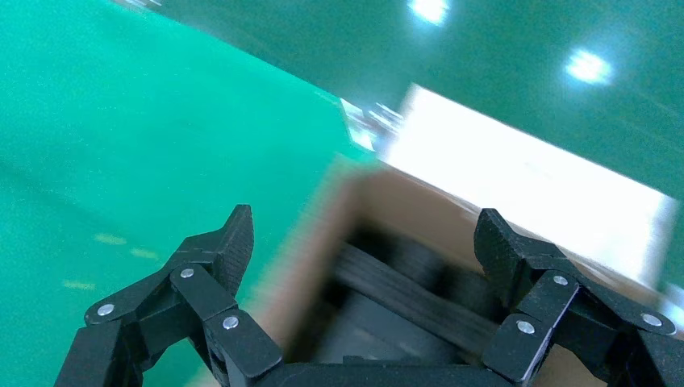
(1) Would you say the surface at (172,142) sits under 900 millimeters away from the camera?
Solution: yes
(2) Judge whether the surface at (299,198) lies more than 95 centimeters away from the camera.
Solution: no
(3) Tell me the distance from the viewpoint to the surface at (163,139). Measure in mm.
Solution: 565 millimeters
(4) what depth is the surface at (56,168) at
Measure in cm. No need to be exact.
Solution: 57 centimeters
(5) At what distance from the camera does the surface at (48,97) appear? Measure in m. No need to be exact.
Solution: 0.63 meters
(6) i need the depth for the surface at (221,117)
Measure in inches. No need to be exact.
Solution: 22 inches
